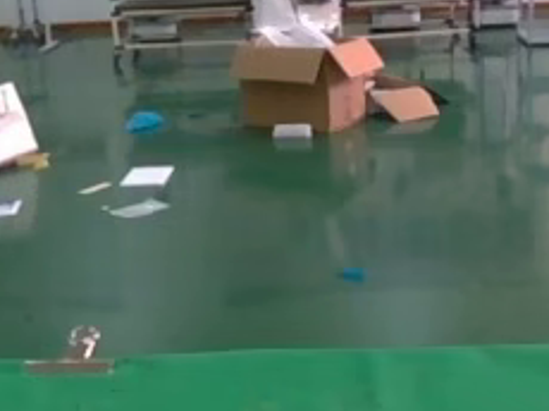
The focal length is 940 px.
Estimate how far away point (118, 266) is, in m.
3.180
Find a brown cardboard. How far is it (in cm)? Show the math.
Position in the image: (292, 84)
Edge pixels: (242, 87), (364, 84)
Apparent span = sqrt((364 - 242)**2 + (87 - 84)**2) = 122 px
Real span ~ 58.2 cm
Depth = focal length * real span / apparent span = 940 * 58.2 / 122 = 448.4 cm
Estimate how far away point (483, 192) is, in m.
3.811
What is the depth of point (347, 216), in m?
3.608
